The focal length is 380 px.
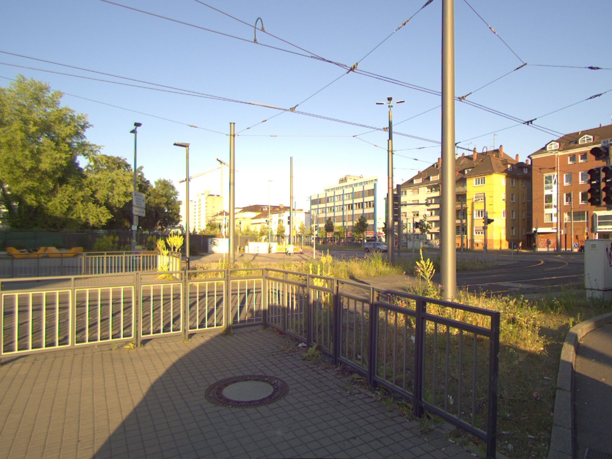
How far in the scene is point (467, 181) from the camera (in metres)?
79.0

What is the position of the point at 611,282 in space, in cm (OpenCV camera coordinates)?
(693, 116, 838)

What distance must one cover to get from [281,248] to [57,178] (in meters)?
38.8

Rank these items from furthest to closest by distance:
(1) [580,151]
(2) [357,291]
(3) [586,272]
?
(1) [580,151]
(2) [357,291]
(3) [586,272]

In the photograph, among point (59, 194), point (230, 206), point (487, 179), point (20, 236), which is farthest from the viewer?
point (487, 179)

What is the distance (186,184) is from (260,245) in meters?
37.3

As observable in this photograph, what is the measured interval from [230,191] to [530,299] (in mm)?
12131

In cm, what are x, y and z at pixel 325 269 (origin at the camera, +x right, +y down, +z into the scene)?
(79, 153, 1492)

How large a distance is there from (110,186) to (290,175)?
28.6 m

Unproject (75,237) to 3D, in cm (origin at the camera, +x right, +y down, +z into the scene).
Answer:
(-2566, 88, 4254)

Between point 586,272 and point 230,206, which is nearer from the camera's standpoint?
point 586,272

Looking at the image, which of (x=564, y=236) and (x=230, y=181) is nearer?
(x=230, y=181)

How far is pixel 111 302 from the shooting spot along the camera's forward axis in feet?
28.6

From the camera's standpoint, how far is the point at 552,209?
65367mm

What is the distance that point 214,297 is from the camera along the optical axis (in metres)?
9.37

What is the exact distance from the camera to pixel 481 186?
76308 millimetres

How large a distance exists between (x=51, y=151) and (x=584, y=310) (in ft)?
178

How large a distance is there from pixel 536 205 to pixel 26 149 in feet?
256

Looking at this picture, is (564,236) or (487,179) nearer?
(564,236)

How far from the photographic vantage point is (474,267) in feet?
62.2

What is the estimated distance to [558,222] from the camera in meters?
65.1

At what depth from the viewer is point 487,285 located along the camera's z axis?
11905mm

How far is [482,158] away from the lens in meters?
79.1
